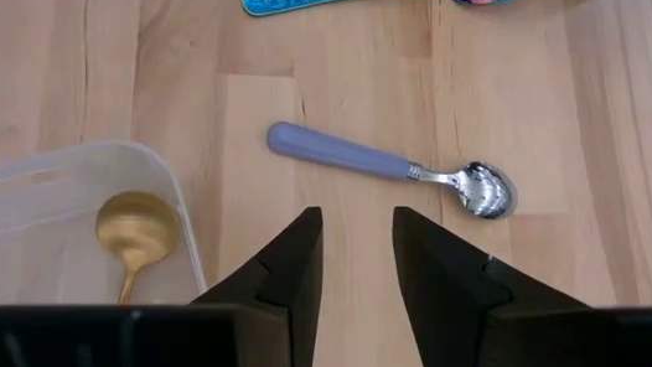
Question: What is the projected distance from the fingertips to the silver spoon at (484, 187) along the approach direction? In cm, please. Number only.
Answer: 13.3

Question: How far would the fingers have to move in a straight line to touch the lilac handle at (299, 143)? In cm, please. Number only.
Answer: 12.8

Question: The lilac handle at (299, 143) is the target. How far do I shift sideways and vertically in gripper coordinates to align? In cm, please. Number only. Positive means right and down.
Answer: -2.6, 2.1

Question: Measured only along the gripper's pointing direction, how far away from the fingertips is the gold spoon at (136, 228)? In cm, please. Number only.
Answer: 7.4

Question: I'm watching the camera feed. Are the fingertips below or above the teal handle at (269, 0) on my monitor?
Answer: below

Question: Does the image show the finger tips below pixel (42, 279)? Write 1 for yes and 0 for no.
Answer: 0

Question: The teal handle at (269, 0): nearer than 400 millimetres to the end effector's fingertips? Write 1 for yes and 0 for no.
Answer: 1

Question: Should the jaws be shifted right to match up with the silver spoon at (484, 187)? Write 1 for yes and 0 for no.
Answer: 1

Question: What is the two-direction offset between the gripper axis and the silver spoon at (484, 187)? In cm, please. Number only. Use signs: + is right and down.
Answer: 8.9, 5.3

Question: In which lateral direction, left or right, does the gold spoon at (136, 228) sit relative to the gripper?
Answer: left

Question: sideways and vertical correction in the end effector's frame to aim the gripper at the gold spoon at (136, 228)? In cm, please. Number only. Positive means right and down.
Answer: -10.2, 4.8

